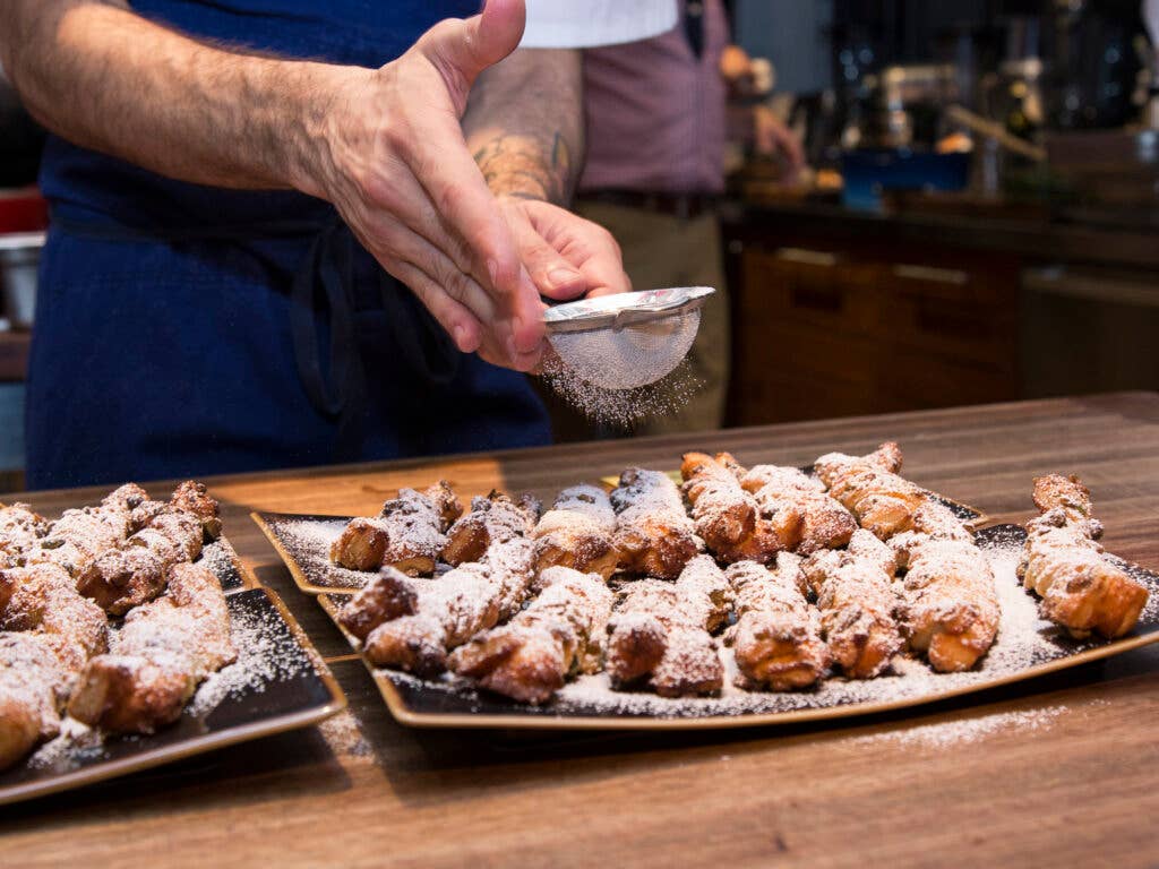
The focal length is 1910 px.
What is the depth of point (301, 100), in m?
1.066
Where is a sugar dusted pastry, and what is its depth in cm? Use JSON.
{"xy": [449, 608], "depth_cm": 86.7}
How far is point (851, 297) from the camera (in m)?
2.890
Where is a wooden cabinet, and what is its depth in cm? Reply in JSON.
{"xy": [868, 330], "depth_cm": 285.1}
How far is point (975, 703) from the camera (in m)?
0.852
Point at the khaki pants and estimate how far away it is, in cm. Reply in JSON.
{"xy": [678, 267], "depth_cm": 248.6}
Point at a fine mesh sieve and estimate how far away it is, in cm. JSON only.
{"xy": [626, 334], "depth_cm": 103.8}
